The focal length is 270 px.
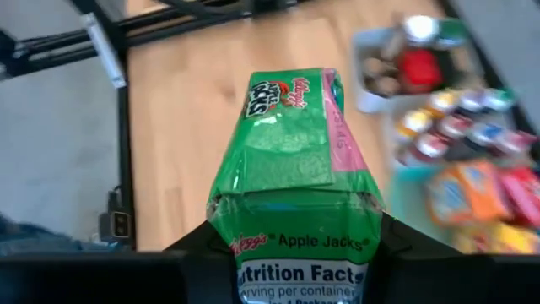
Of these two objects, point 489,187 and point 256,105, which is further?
point 489,187

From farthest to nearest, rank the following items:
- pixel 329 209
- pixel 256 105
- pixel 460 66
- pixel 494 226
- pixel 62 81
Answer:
pixel 62 81 → pixel 460 66 → pixel 494 226 → pixel 256 105 → pixel 329 209

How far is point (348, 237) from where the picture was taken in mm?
61

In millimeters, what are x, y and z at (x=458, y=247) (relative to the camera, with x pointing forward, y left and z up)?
(410, -287, -146)

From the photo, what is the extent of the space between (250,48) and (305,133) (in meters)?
0.59

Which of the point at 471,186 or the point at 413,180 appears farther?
the point at 413,180

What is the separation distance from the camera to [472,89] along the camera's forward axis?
42.4cm

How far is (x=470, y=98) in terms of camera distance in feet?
1.37

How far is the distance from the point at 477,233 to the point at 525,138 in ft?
0.49

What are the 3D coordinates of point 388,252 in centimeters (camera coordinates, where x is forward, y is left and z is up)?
(6.1, -2.7, -2.3)

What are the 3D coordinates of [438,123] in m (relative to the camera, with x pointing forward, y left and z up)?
(0.424, -0.264, 0.042)

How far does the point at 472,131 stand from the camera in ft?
1.32

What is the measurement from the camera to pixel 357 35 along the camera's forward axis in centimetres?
50.2

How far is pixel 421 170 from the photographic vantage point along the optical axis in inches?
17.03

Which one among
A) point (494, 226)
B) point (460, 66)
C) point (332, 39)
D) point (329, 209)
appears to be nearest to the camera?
point (329, 209)

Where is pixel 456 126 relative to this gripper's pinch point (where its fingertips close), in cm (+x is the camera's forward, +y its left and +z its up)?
(29.6, -26.9, 5.5)

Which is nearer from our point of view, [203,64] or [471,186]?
[471,186]

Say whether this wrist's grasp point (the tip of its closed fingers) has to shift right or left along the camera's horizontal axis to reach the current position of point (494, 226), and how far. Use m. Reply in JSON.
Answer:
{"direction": "right", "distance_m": 0.274}

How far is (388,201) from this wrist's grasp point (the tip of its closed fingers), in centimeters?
42.0

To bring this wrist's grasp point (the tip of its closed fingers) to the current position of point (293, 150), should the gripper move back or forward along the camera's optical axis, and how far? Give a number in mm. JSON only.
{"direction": "back", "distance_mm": 38}

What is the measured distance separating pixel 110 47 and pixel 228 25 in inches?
10.49

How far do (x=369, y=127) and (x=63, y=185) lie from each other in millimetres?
1476

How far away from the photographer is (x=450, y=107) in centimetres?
41.9

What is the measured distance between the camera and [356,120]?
1.742 ft

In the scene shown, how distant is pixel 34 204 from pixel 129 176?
3.860ft

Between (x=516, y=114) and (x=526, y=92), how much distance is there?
61mm

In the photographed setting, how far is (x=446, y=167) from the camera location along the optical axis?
40.5cm
